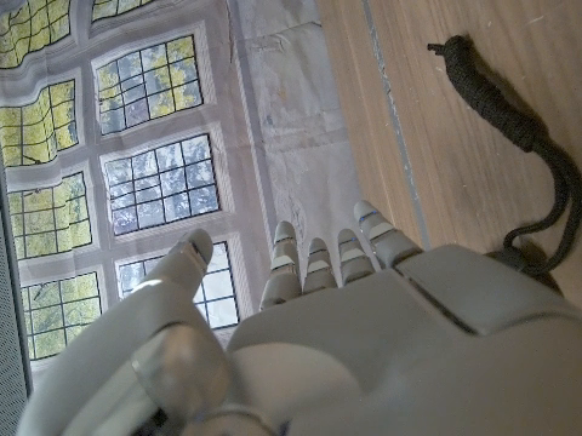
Tell me the distance between the camera and the point at (110,108). Answer in centimetres. 64.2 cm
How far from the camera would you say the point at (158,181) is, in centimetres? 60.7 cm
What distance is the point at (569,273) from the camera at, in centimetres? 14.2 cm
How much depth separates the point at (408,125) from the point at (35,234), in centimetres? 36.6 cm
Guess how far the point at (85,74) is from the lens. Answer in centimetres. 66.4 cm
What depth would a depth sensor at the camera report for the point at (561,103), in centimetres? 12.7 cm
how far is the point at (35,234) from the point at (561,103) in real life
Answer in centimetres. 93.9 cm
